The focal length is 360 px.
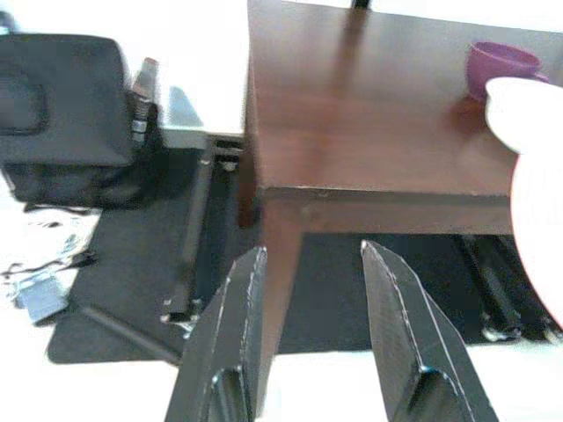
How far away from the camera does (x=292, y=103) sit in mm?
430

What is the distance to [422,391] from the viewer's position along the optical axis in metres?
0.07

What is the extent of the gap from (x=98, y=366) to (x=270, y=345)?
0.54 m

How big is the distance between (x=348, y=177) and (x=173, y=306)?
2.047 feet

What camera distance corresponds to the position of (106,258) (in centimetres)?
102.0

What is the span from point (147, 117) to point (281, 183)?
31.46 inches

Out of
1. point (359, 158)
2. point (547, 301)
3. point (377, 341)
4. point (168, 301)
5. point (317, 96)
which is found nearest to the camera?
point (377, 341)

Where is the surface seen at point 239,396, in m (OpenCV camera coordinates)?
(-0.008, 0.035, 0.067)

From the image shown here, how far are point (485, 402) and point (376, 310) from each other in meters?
0.04

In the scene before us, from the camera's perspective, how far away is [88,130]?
0.96 metres

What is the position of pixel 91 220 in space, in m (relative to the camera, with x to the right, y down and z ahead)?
(-0.603, 0.028, 1.116)

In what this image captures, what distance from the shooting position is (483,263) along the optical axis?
3.310 feet

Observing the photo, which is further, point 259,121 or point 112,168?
point 112,168

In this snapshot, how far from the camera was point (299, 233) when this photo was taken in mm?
350

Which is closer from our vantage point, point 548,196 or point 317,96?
point 548,196

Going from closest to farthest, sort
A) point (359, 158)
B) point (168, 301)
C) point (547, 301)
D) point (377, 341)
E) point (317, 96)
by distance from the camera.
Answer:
point (377, 341) → point (547, 301) → point (359, 158) → point (317, 96) → point (168, 301)

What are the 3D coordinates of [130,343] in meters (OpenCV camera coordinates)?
(-0.369, 0.319, 0.858)

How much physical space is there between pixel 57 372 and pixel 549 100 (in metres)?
1.03

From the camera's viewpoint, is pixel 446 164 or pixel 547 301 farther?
pixel 446 164

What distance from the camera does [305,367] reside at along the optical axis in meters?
0.87

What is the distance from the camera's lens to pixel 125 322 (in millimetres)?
885

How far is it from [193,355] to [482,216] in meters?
0.35

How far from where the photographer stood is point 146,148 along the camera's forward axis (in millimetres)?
1055
